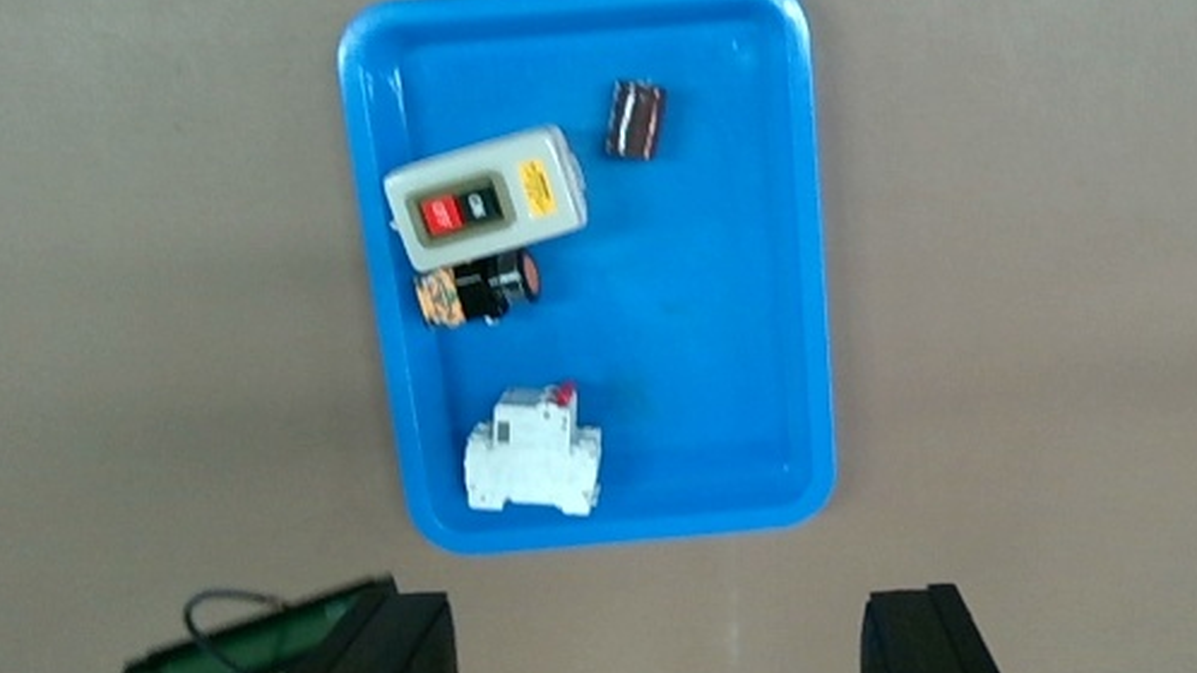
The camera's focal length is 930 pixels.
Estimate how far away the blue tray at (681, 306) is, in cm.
53.9
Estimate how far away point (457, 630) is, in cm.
62.0
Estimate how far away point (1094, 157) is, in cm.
56.9
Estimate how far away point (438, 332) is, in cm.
57.4
